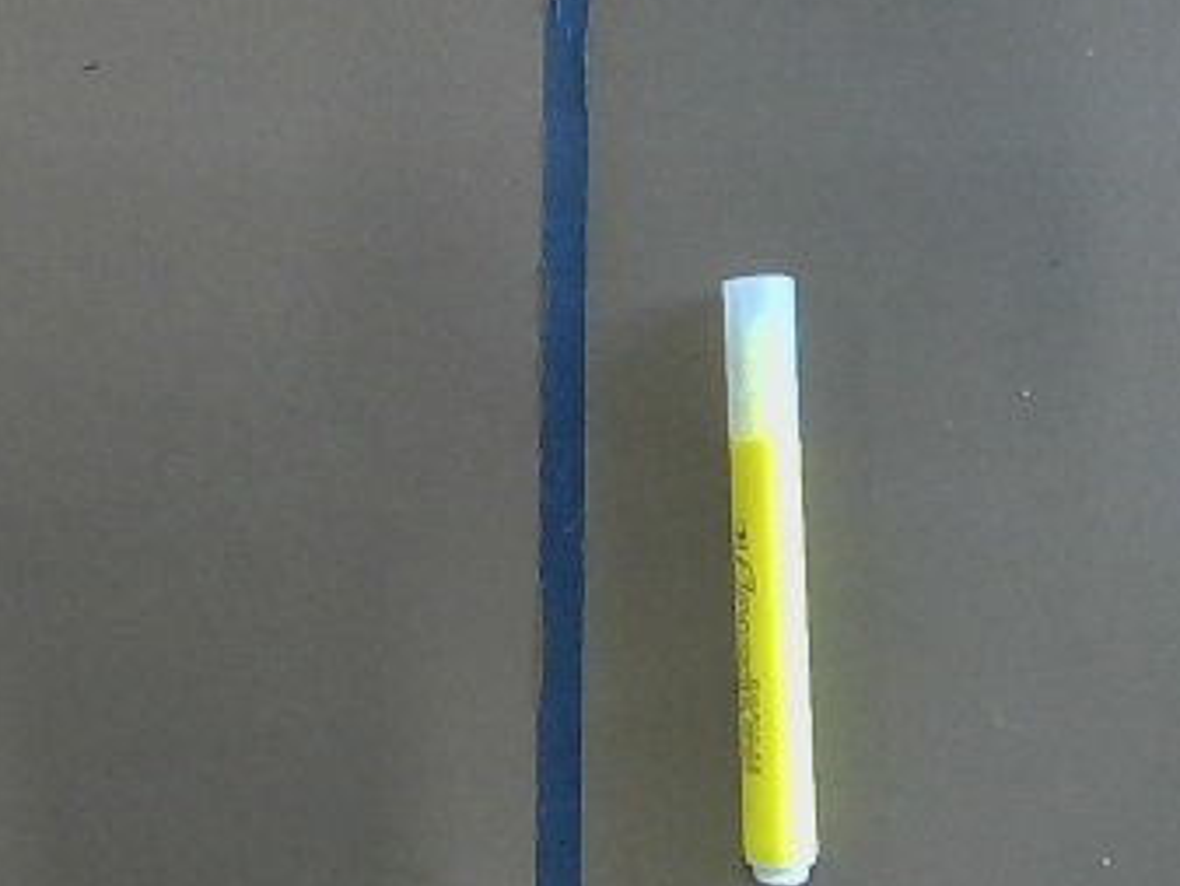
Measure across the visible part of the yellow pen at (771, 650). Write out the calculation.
True size ~ 13.1 cm
Edge pixels: (757, 278), (781, 884)
Size in pixels = sqrt((781 - 757)**2 + (884 - 278)**2) = 606 px
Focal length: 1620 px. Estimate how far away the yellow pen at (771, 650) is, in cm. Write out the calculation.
Depth = focal length * true size / size in pixels = 1620 * 13.1 / 606 = 35.0 cm
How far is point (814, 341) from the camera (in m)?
0.363
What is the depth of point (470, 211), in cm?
36.7
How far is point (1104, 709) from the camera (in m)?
0.359
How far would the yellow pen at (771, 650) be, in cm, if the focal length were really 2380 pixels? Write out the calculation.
Depth = focal length * true size / size in pixels = 2380 * 13.1 / 606 = 51.4 cm
